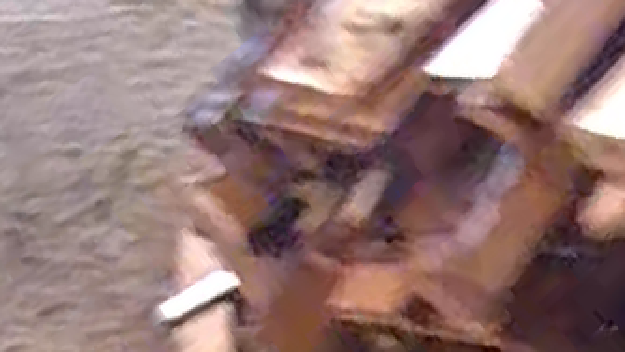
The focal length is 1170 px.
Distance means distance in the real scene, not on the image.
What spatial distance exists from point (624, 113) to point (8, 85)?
1.788 m

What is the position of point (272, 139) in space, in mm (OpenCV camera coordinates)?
(-33, -30, 976)

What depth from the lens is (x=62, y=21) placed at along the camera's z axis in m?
2.560

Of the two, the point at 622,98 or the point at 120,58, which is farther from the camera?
the point at 120,58

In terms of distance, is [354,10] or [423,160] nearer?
[423,160]

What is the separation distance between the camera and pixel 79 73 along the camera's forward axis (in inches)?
92.80

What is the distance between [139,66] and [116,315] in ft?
2.014

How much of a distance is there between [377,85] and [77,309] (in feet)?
3.629

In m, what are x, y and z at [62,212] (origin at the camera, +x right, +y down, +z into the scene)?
(-0.440, 0.064, 2.123)

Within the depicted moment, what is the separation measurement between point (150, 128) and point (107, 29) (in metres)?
0.390

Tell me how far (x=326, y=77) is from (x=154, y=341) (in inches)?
36.93

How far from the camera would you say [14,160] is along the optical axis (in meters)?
2.210

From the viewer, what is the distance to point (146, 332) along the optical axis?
72.32 inches

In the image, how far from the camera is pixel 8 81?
2.337m

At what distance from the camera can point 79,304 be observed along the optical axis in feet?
6.343

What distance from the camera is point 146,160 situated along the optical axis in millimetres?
2207

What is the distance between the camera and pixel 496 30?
2.959 feet

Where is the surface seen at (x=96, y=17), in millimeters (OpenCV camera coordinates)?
(-457, -337, 2535)

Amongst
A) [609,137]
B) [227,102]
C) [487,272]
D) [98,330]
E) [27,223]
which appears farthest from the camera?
[27,223]

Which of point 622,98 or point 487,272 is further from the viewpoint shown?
point 487,272

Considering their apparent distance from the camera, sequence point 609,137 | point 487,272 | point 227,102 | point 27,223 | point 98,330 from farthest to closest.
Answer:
point 27,223
point 98,330
point 227,102
point 487,272
point 609,137

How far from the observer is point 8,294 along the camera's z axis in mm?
1962

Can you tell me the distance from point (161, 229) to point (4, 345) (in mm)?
358
